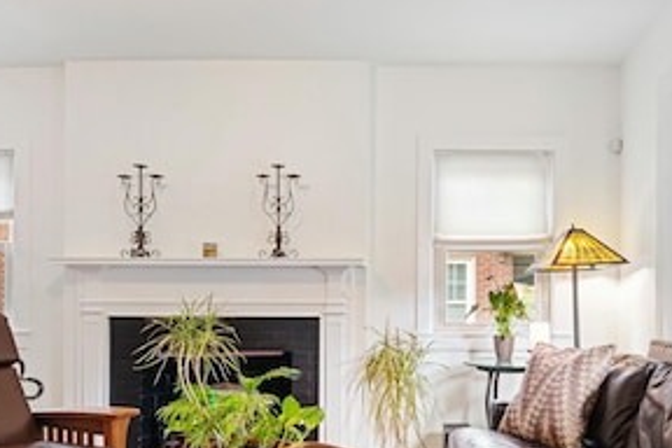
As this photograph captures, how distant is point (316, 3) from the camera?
359cm

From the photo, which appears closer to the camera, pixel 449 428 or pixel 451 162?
pixel 449 428

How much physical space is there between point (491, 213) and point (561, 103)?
0.83 meters

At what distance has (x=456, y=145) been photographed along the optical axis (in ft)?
14.1

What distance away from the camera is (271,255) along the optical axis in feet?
14.0

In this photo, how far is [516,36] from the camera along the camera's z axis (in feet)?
12.7

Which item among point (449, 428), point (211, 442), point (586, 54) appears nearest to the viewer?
point (211, 442)

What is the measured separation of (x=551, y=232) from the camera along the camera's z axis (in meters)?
4.19

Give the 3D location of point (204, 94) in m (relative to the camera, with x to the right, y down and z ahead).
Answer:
(-0.80, -0.78, 4.47)

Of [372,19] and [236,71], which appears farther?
[236,71]

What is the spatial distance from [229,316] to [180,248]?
537mm

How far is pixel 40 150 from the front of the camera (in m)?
4.70

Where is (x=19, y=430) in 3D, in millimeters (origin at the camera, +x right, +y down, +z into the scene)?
(-1426, 960, 3115)

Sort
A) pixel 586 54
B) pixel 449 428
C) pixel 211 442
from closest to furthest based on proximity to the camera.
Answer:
1. pixel 211 442
2. pixel 449 428
3. pixel 586 54

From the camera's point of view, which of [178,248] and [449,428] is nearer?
[449,428]

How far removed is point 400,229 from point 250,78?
4.36ft

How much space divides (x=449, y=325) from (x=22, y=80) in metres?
3.19

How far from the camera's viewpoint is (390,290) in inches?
167

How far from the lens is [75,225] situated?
14.7 ft

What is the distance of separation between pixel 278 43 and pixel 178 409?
2.64 metres

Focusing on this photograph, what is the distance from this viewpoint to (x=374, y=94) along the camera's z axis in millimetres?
4377

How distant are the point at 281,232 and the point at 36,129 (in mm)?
1769

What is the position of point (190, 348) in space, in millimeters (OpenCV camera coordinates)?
(-789, 708, 3727)
